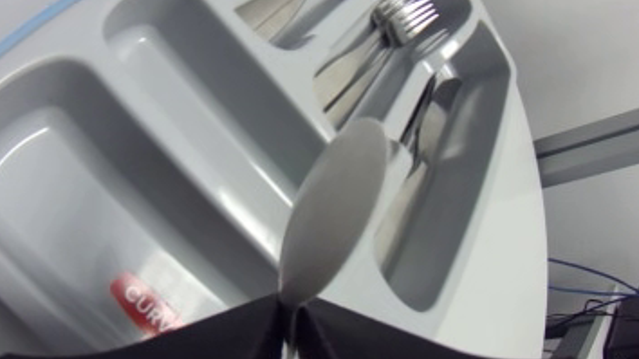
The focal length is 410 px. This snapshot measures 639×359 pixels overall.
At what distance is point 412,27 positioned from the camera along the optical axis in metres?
0.302

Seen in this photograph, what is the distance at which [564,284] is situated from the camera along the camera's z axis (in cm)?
93.6

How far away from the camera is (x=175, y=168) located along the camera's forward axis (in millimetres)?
125

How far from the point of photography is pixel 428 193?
26.2 cm

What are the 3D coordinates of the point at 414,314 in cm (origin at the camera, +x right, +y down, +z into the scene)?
(4.3, 6.1, 17.5)

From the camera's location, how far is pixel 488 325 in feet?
1.004

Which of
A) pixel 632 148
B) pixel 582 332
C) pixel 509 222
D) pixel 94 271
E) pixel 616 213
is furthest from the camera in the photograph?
pixel 616 213

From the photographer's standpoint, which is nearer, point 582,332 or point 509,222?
point 509,222

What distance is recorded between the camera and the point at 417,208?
0.256 metres

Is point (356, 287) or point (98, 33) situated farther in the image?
point (356, 287)

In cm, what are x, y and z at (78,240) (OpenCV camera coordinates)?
(-8.5, 2.1, 12.6)

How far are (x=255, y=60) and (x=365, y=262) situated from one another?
9.0cm

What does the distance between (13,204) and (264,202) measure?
0.102 m

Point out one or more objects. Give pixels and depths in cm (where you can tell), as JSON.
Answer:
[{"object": "pale spoon", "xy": [340, 202]}, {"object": "organizer", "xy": [62, 161], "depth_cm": 12.3}]

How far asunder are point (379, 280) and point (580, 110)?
0.709 meters

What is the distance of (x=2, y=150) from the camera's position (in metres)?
0.109

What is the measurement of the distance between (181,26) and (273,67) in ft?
0.133

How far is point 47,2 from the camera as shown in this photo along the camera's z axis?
0.444 feet
